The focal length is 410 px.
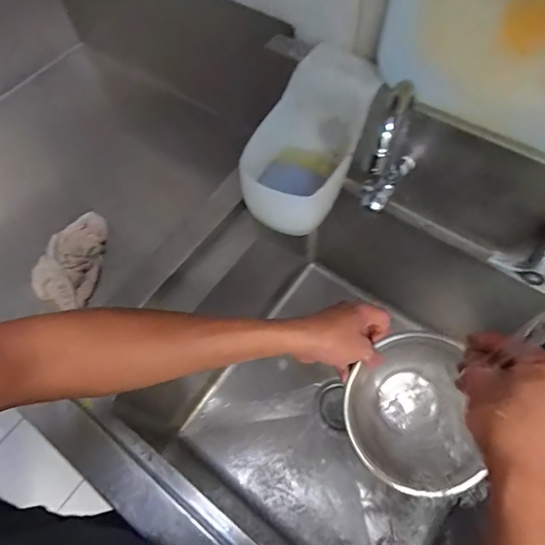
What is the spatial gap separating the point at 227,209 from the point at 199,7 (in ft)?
1.358

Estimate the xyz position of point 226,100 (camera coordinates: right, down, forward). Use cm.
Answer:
(-10.8, -40.4, 95.1)

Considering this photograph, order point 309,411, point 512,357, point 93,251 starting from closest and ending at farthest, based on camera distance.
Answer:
point 512,357
point 93,251
point 309,411

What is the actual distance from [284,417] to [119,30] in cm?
89.6

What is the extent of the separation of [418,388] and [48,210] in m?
0.999

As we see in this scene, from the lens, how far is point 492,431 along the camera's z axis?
285mm

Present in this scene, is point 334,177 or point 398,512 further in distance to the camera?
point 398,512

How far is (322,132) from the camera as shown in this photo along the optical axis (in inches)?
23.81

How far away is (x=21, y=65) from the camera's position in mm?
903

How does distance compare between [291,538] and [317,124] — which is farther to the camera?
[291,538]

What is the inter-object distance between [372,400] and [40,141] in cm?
96.8

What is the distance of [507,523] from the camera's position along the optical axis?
0.840 feet

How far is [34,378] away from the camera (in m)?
0.308

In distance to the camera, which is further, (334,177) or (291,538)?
(291,538)

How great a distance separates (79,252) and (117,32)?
0.542 metres

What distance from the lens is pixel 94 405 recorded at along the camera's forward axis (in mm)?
517

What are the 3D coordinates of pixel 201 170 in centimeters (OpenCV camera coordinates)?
(-19.4, -27.7, 110.9)

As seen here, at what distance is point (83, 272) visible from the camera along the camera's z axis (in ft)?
2.237

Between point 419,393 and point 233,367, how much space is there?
1.376ft

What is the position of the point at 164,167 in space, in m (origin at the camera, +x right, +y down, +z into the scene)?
(-0.295, -0.286, 1.106)

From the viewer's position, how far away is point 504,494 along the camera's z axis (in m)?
0.265

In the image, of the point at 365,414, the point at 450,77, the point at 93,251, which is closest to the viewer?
the point at 450,77

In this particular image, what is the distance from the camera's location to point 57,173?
1.043 m
